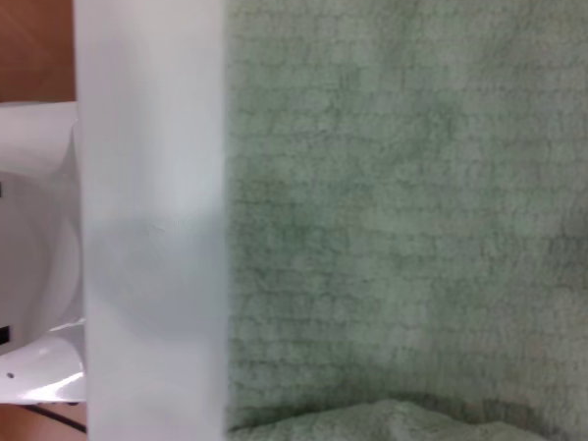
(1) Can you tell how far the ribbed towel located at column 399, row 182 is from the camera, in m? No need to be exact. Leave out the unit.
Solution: 0.22
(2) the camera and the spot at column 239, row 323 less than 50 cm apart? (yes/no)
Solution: yes
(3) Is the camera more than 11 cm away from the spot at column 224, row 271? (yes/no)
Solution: yes
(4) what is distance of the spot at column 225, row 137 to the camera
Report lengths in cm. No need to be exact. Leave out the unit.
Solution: 23
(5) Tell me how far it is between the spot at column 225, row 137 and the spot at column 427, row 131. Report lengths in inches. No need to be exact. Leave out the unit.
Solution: 3
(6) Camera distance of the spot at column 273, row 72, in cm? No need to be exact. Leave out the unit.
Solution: 22
